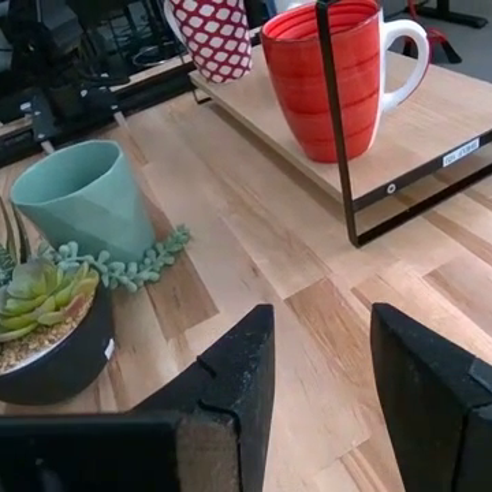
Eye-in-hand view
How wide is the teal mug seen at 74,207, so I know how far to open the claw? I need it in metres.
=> 0.078 m
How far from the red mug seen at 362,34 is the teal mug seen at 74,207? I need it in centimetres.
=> 23.0 cm
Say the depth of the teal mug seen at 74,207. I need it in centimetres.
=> 31.3 cm
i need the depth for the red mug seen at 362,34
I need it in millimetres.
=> 288 mm
